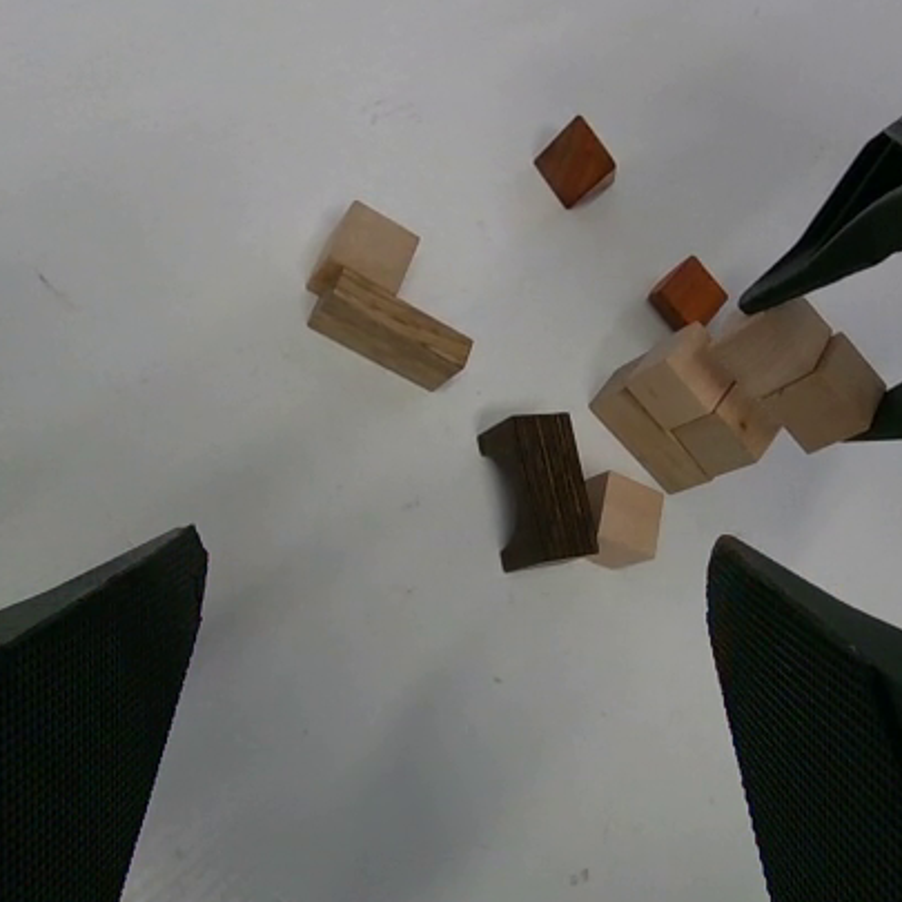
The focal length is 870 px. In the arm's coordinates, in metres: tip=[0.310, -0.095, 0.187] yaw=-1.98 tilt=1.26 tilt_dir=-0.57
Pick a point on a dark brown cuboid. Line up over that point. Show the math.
Dark brown cuboid: pixel (535, 446)
Where the gripper would land: (233, 649)
Offset right in the picture ≈ 0.105 m
Offset up in the picture ≈ 0.085 m
Picture right, in the arm's axes = (cos(yaw), sin(yaw)) = (cos(-1.98), sin(-1.98)) = (-0.398, -0.917)
Picture up, in the arm's axes = (-sin(yaw), cos(yaw)) = (0.917, -0.398)
Move = offset right × picture right + offset up × picture up = 0.105 × (-0.398, -0.917) + 0.085 × (0.917, -0.398) = (0.036, -0.130) m
Goal = tip + move = (0.310, -0.095) + (0.036, -0.130) = (0.346, -0.225) m
Distance to move = √(0.036² + (-0.130)²) = 0.135 m
Lined up before moving (within 0.02 m)? 0.135 ≥ 0.02, so no
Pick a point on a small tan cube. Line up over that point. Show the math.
Small tan cube: pixel (624, 506)
Where the gripper would land: (233, 649)
Offset right in the picture ≈ 0.149 m
Offset up in the picture ≈ 0.067 m
Picture right, in the arm's axes = (cos(yaw), sin(yaw)) = (cos(-1.98), sin(-1.98)) = (-0.398, -0.917)
Picture up, in the arm's axes = (-sin(yaw), cos(yaw)) = (0.917, -0.398)
Move = offset right × picture right + offset up × picture up = 0.149 × (-0.398, -0.917) + 0.067 × (0.917, -0.398) = (0.002, -0.163) m
Goal = tip + move = (0.310, -0.095) + (0.002, -0.163) = (0.312, -0.258) m
Distance to move = √(0.002² + (-0.163)²) = 0.163 m
Lined up before moving (within 0.02 m)? 0.163 ≥ 0.02, so no
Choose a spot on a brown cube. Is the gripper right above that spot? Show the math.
Brown cube: pixel (573, 163)
Where the gripper would land: (233, 649)
Offset right in the picture ≈ 0.131 m
Offset up in the picture ≈ 0.234 m
Picture right, in the arm's axes = (cos(yaw), sin(yaw)) = (cos(-1.98), sin(-1.98)) = (-0.398, -0.917)
Picture up, in the arm's axes = (-sin(yaw), cos(yaw)) = (0.917, -0.398)
Move = offset right × picture right + offset up × picture up = 0.131 × (-0.398, -0.917) + 0.234 × (0.917, -0.398) = (0.162, -0.213) m
Goal = tip + move = (0.310, -0.095) + (0.162, -0.213) = (0.472, -0.308) m
Distance to move = √(0.162² + (-0.213)²) = 0.268 m
Lined up (within 0.02 m)? 0.268 ≥ 0.02, so no
